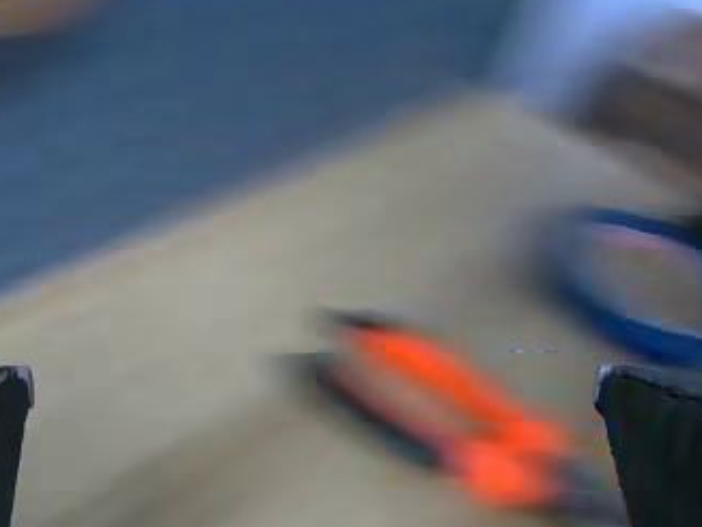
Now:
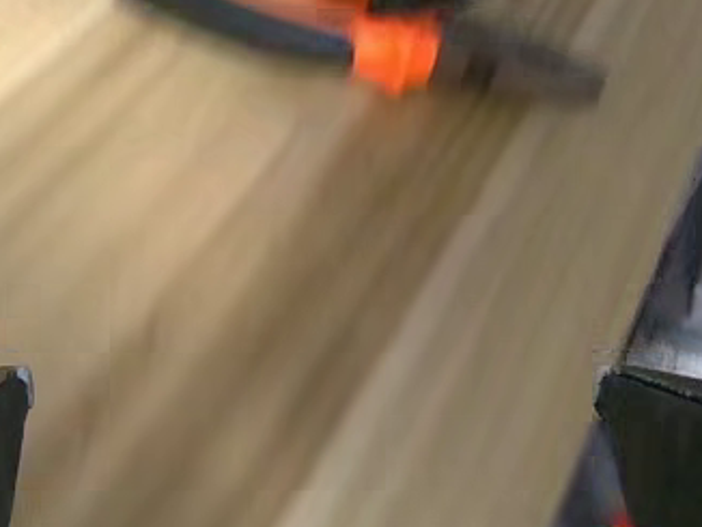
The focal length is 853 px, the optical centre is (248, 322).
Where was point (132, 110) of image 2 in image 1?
[285, 477]
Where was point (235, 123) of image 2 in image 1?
[364, 507]
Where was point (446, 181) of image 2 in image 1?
out of view
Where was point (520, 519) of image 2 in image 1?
out of view
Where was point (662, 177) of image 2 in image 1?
out of view
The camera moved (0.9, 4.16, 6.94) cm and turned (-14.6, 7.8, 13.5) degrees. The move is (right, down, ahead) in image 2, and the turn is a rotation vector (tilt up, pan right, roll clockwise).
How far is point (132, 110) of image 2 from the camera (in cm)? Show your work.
In image 1: (285, 477)
Lens distortion: small
With the camera's turn undone = (285, 477) rotated by (14.6, -7.8, -13.5) degrees = (179, 260)
Parallax in y = 260 - 110 = 150 px
Pixels from centre = 260 - 322 = -62 px
Depth = (focal length * move down - pixels from centre * move ahead) / parallax = (853 * 4.16 - (-62) * 6.94) / 150 = (3548.48 - (-430.28)) / 150 = 3978.76 / 150 = 26.5 cm
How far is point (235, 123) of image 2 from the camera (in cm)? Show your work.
In image 1: (364, 507)
Lens distortion: small
With the camera's turn undone = (364, 507) rotated by (14.6, -7.8, -13.5) degrees = (260, 270)
Parallax in y = 270 - 123 = 147 px
Pixels from centre = 270 - 322 = -52 px
Depth = (focal length * move down - pixels from centre * move ahead) / parallax = (853 * 4.16 - (-52) * 6.94) / 147 = (3548.48 - (-360.88)) / 147 = 3909.36 / 147 = 26.6 cm
